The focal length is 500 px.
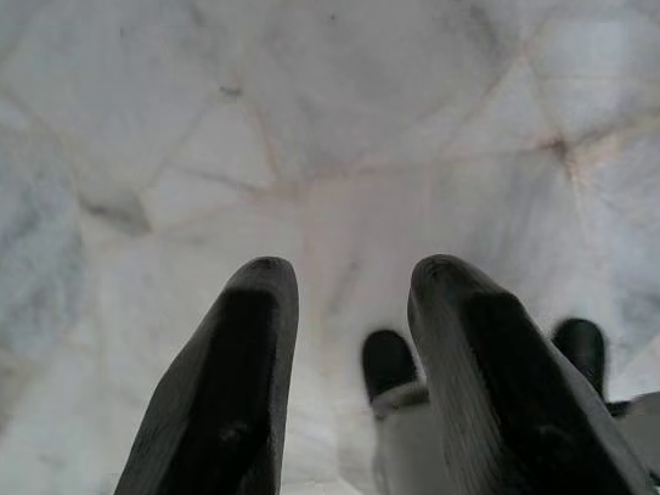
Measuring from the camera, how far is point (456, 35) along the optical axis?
0.708 m

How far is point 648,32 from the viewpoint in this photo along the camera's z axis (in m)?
0.691

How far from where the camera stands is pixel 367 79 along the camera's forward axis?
71.3 centimetres

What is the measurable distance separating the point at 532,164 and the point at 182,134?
0.506 meters

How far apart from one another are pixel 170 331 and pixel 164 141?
28.2cm

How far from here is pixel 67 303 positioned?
73.4 cm

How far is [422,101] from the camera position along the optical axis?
27.71 inches

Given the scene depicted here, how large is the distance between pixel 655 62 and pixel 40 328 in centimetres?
96.8

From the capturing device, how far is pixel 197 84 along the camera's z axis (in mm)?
737

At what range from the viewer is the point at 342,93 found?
0.714 meters

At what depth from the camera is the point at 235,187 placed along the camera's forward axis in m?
0.718

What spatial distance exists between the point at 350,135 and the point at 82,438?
1.948 feet

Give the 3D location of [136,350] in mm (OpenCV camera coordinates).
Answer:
(-282, 151, 718)

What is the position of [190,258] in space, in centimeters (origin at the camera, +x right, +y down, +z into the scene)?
(-20.3, 1.6, 71.8)

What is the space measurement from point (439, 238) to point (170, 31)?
52.0 centimetres

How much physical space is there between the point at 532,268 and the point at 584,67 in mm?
292

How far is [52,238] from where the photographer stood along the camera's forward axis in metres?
0.745

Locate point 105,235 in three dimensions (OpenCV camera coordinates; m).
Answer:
(-0.337, -0.018, 0.734)
